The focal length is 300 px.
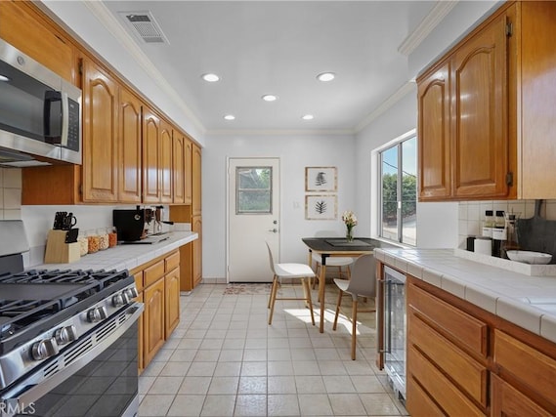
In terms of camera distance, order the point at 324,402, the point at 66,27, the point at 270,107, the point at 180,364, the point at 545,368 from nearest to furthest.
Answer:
the point at 545,368
the point at 66,27
the point at 324,402
the point at 180,364
the point at 270,107

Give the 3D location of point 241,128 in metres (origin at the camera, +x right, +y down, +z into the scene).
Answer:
(-0.58, -1.26, 4.70)

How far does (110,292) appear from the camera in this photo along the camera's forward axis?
134 centimetres

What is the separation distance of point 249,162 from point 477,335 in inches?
158

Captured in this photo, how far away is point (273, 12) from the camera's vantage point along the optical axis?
185 cm

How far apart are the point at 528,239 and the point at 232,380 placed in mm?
2050

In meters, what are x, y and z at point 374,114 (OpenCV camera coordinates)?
(1.25, -1.22, 3.95)

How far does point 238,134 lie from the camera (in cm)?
482

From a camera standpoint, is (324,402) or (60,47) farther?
(324,402)

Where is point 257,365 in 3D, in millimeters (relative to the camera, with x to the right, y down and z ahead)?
(-166, 1242, 2364)

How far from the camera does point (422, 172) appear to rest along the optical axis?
2.21 metres

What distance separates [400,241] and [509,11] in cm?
256

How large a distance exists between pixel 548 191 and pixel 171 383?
2.47 metres

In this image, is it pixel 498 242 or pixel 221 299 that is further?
pixel 221 299

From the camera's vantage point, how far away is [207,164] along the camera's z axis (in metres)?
4.80

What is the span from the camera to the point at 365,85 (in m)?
3.05

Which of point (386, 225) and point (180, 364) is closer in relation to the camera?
point (180, 364)

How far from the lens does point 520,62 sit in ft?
4.51

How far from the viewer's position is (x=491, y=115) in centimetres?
152

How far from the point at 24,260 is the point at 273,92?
258 cm

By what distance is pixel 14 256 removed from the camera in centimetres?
148

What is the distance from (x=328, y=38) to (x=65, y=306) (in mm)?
2222

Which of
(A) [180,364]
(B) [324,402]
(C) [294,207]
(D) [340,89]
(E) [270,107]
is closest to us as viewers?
(B) [324,402]
